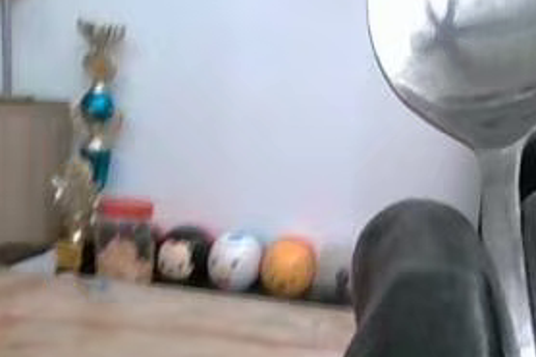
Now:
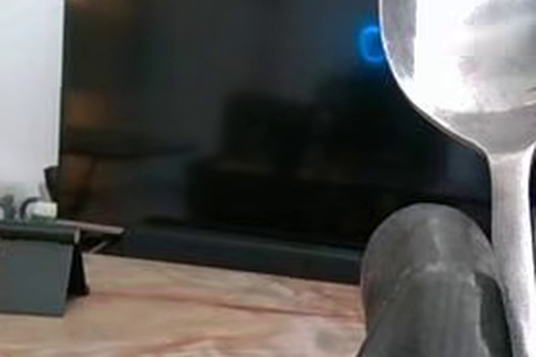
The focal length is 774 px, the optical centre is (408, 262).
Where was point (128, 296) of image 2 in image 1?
[140, 327]
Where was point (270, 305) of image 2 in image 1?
[284, 338]
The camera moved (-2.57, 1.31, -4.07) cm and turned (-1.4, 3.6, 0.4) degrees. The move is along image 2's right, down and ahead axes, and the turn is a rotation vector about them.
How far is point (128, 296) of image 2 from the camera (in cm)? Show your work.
Match in image 1: (140, 327)
Lens distortion: small
Without the rotation = (140, 327) rotated by (1.4, -3.6, -0.4) degrees = (85, 311)
Parallax in x = 85 − 128 = -43 px
Pixels from centre = 85 − 408 = -323 px
Depth = (focal length × move right − pixels from centre × move ahead) / parallax = (774 × (-2.57) − (-323) × (-4.07)) / (-43) = (-1989.18 − 1314.61) / (-43) = -3303.79 / (-43) = 76.8 cm
